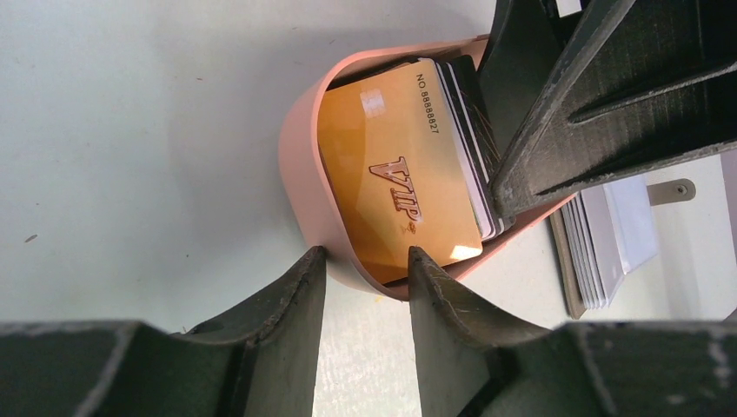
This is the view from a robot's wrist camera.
Comparing the surface at (307, 233) and the surface at (617, 44), the more distant object is the surface at (307, 233).
Comparing the surface at (419, 307) and the surface at (682, 351), the more distant object is the surface at (419, 307).
Comparing the surface at (426, 183) and the surface at (600, 152), the more distant object is the surface at (426, 183).
